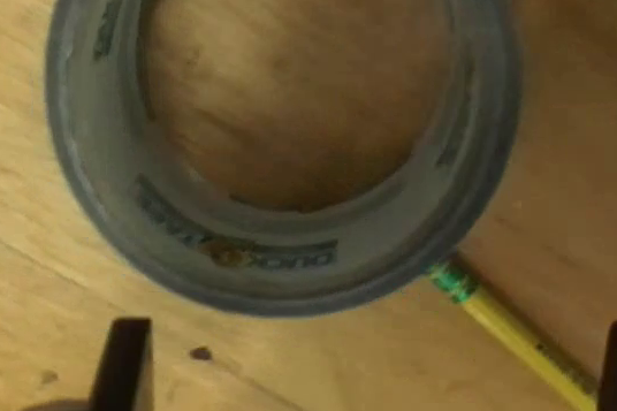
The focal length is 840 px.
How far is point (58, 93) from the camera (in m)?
0.164
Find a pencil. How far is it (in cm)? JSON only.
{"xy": [524, 336], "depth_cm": 21.6}
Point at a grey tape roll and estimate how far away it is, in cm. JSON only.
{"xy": [81, 101], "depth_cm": 16.9}
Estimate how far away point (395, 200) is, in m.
0.192
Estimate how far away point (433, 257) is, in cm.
16.6
